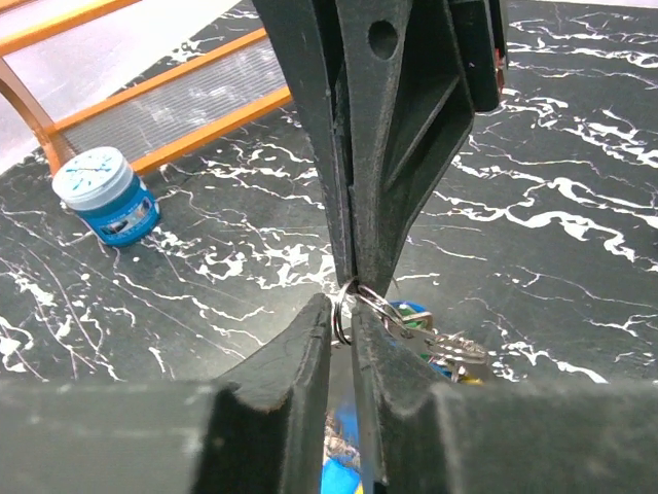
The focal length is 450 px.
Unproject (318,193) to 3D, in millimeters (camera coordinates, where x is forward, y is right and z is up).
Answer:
(422, -10, 50)

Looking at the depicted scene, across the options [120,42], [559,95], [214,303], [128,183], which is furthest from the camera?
[120,42]

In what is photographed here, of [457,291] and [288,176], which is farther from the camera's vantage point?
[288,176]

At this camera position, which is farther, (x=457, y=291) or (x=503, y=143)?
(x=503, y=143)

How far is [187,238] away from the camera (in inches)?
16.53

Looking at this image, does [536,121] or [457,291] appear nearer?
[457,291]

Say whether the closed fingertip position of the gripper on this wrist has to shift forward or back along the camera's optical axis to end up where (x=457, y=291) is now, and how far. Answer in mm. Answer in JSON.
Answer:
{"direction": "forward", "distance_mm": 176}

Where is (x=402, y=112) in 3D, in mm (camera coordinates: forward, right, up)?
(145, 24, 44)

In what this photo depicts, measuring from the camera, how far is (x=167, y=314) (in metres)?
0.37

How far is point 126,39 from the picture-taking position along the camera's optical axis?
26.07 inches

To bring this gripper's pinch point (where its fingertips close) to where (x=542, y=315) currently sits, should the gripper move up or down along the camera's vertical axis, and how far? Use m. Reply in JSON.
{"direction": "down", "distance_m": 0.028}

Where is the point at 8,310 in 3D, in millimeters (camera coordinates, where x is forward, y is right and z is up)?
(406, -287, -57)

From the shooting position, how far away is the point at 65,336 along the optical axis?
37.4cm

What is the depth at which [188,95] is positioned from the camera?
579 millimetres

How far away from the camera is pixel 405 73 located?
0.15 m

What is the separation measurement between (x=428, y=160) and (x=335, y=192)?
4.3cm

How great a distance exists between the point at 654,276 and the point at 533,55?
1.026 ft

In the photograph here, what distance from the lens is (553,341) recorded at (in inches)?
11.27

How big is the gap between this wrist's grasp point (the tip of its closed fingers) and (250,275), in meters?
0.24

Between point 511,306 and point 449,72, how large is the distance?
8.30 inches

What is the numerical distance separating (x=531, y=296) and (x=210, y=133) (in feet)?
1.18

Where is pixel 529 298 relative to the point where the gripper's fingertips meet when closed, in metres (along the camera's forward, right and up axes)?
(0.160, 0.139, -0.018)

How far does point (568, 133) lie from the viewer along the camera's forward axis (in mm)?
408

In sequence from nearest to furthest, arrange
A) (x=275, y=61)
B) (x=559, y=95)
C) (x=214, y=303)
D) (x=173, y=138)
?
1. (x=214, y=303)
2. (x=559, y=95)
3. (x=173, y=138)
4. (x=275, y=61)

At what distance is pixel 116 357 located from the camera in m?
0.35

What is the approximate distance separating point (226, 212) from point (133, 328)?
0.441 ft

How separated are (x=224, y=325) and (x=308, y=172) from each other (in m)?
0.18
